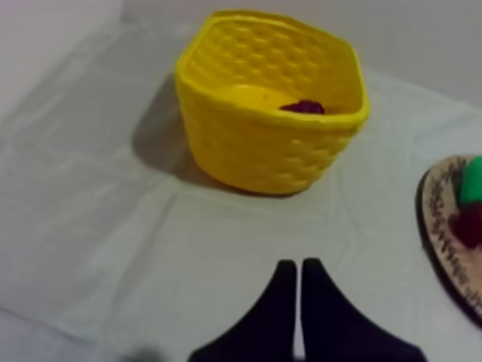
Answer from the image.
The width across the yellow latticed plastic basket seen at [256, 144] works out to 17.9 cm.
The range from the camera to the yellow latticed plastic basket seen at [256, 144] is 33.3 cm.
